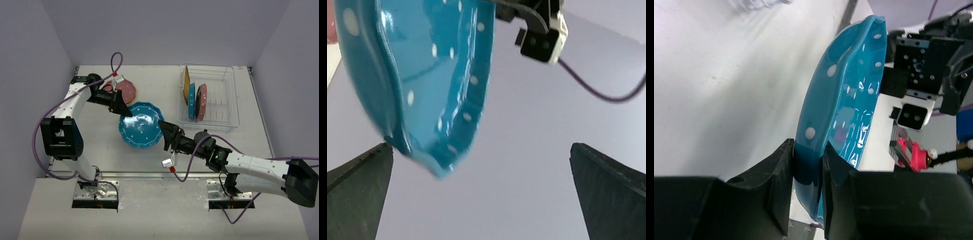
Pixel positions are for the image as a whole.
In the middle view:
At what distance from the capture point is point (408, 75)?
0.507 feet

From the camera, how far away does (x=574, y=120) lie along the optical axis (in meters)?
0.815

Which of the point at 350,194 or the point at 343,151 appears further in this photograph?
the point at 343,151

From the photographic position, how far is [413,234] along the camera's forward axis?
66.3 centimetres

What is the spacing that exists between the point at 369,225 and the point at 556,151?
698 millimetres

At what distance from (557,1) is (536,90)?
51.6cm

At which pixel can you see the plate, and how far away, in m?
[418,27], 0.162 m

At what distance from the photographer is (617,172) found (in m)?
0.101

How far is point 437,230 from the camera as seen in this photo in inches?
26.65

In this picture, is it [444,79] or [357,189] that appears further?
[444,79]

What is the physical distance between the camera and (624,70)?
2.924 feet

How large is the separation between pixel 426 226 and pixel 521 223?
216 mm

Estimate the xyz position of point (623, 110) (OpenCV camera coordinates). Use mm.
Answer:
(386, -27, 862)

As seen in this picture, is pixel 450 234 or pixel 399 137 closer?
pixel 399 137

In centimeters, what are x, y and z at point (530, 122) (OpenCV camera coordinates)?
(11.1, 0.5, 78.2)

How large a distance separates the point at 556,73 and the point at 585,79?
0.088 m

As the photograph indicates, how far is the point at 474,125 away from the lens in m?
0.226

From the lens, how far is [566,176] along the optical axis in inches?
30.53
